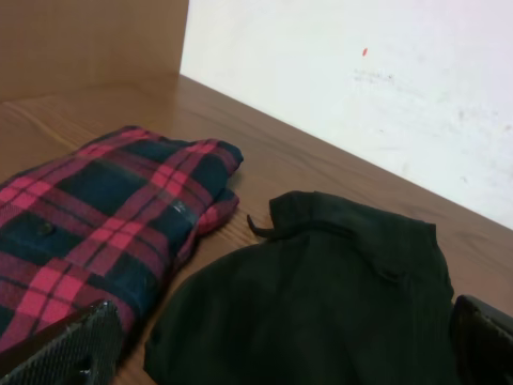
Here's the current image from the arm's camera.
**Question:** Between the teal garment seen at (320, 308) and the red plaid shirt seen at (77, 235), which sits closer to the tool tip?
**Answer:** The teal garment.

